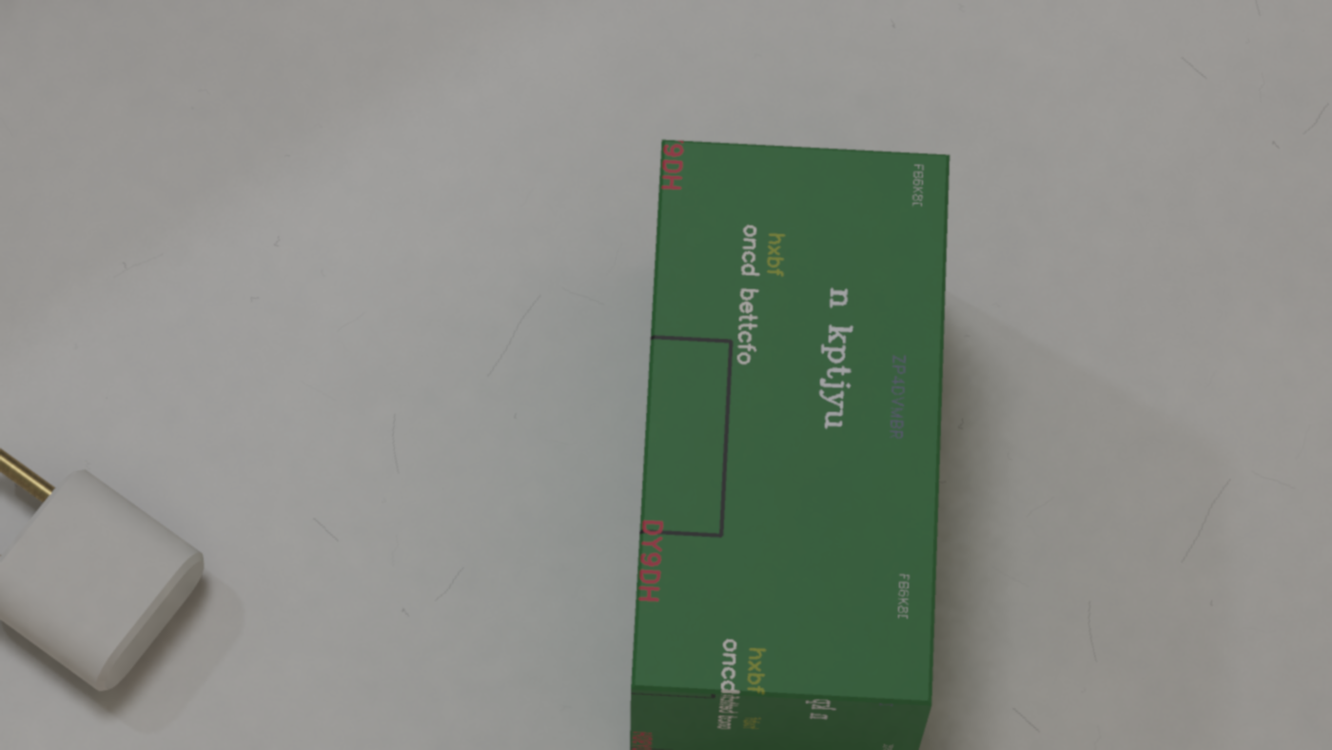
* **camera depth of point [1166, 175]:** 96.1 centimeters.
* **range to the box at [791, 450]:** 85.9 centimeters.
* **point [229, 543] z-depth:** 93.1 centimeters.
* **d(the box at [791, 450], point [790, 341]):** 2.3 centimeters.
